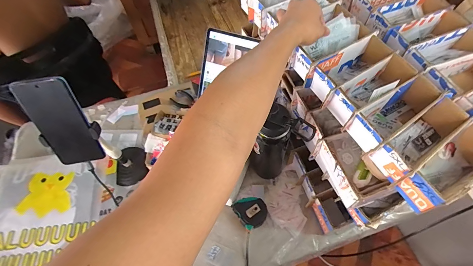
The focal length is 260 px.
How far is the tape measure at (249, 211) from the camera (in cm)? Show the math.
Opposite edges: (242, 198), (261, 225)
Physical size across the line of sight ≈ 8.0 cm
Size in pixels = √((261 - 242)² + (225 - 198)²) = 33 px
Distance = focal length × physical size / size in pixels = 260 × 8.0 / 33 = 63.0 cm
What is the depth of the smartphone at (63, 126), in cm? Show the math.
Opposite edges: (32, 79), (93, 160)
Physical size across the line of sight ≈ 17.2 cm
Size in pixels = √((93 - 32)² + (160 - 79)²) = 101 px
Distance = focal length × physical size / size in pixels = 260 × 17.2 / 101 = 44.3 cm
